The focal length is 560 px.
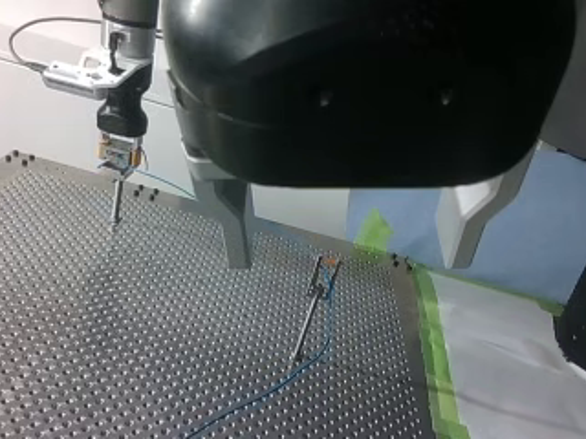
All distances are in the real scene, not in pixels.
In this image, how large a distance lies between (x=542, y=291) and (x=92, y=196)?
96.7 centimetres

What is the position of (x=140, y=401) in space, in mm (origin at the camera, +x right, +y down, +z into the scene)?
(-175, 209, 637)

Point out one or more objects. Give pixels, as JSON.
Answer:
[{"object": "clip", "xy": [310, 310]}]

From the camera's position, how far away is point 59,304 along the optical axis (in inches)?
29.33

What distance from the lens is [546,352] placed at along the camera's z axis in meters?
1.013

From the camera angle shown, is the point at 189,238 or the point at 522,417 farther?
the point at 189,238

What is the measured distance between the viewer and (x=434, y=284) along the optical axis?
3.566ft

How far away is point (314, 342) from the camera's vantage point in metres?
0.818

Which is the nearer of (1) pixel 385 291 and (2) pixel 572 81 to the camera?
(1) pixel 385 291

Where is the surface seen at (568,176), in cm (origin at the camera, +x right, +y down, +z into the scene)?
(71.6, -11.2, 143.9)

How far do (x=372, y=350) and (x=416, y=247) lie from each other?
518 millimetres

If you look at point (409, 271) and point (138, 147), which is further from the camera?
point (409, 271)

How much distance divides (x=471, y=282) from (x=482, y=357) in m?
0.253

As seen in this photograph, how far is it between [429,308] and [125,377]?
0.557 m

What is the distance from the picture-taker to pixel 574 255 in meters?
1.290

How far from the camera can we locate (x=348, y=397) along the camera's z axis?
73.4 centimetres

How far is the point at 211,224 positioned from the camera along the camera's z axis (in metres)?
1.054

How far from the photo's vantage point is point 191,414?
25.20 inches
